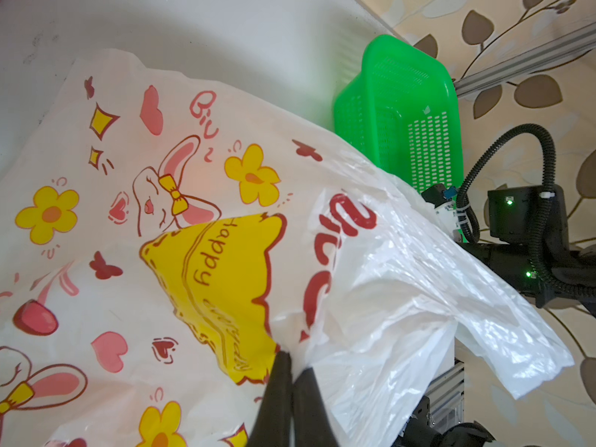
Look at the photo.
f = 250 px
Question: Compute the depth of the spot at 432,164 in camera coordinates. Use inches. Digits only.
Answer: 19.7

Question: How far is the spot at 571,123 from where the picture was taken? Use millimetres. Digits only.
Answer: 566

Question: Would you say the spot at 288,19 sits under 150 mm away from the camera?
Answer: no

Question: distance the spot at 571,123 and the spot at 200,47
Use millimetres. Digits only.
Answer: 773

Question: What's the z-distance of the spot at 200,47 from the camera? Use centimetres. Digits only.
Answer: 28.0

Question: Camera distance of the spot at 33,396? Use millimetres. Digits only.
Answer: 163

